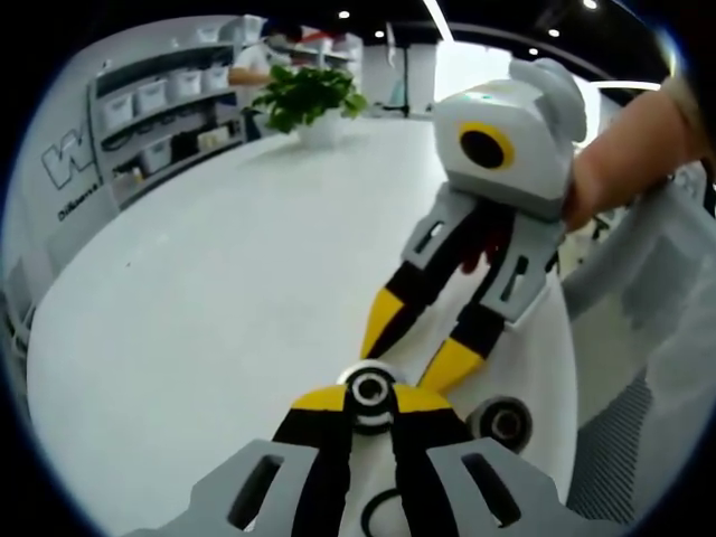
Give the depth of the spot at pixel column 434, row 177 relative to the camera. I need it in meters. It's about 0.426 meters away.
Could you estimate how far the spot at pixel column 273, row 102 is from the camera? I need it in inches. Roughly 21.6 inches.
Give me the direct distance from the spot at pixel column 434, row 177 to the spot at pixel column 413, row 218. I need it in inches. approx 7.4 inches
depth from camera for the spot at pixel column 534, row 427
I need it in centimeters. Around 10.5 centimeters.
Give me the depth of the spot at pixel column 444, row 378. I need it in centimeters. Depth: 10.8 centimeters.
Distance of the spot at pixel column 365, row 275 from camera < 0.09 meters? No.
